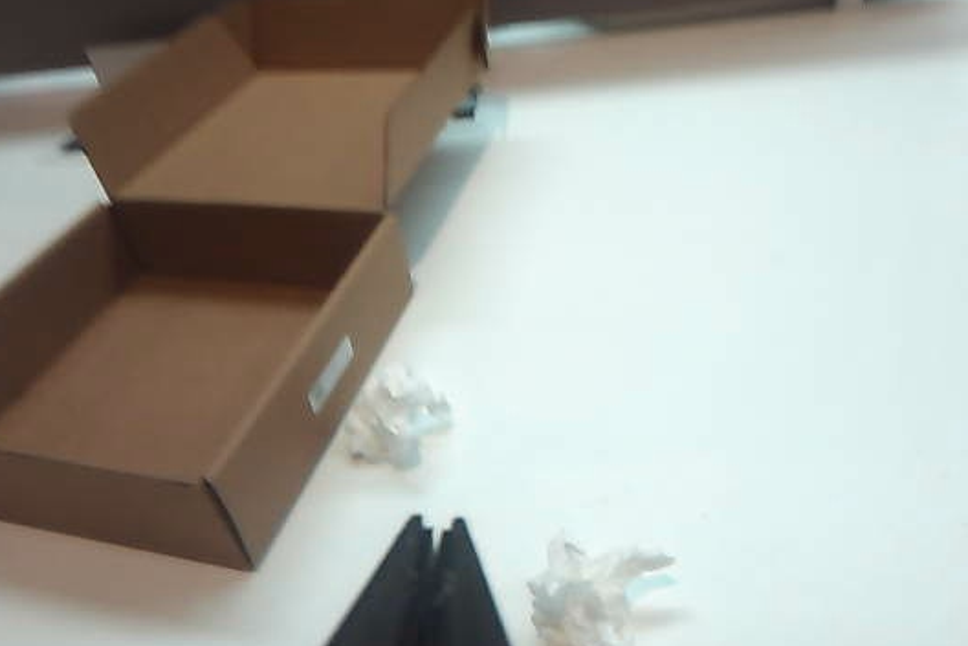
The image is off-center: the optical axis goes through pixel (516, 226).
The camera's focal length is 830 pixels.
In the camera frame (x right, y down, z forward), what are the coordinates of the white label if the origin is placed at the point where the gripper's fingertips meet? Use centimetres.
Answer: -7.7, 2.7, 32.5
